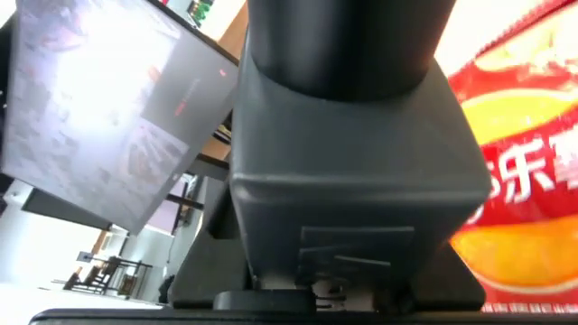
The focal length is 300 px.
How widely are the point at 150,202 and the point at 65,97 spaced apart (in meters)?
0.23

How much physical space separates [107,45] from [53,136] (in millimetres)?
222

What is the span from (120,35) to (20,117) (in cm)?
25.8

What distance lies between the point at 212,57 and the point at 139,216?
1.287 feet

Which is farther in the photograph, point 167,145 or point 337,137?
point 167,145

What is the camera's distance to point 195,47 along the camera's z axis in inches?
14.42

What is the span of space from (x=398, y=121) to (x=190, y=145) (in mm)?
461

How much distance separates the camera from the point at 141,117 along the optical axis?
1.488 feet

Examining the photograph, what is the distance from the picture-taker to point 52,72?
0.42 m

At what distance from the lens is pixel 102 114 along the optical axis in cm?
45.8

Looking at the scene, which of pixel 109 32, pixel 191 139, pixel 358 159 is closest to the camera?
pixel 358 159

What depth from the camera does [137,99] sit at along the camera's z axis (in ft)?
1.42

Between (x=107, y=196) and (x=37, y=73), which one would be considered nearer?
(x=37, y=73)

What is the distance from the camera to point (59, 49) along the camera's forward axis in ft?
1.31

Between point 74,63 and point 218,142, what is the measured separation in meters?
0.30

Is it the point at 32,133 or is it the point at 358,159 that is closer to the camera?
the point at 358,159

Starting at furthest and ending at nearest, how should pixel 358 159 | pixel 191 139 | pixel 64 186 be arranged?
1. pixel 64 186
2. pixel 191 139
3. pixel 358 159

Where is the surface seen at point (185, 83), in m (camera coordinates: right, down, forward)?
(-0.141, -0.107, 0.404)

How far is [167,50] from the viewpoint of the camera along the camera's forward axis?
0.37 m

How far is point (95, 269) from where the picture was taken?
144.72 inches

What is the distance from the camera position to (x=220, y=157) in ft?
2.16

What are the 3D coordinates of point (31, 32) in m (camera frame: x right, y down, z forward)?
(-0.339, -0.171, 0.387)

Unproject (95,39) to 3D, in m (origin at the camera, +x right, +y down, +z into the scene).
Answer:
(-0.251, -0.159, 0.381)
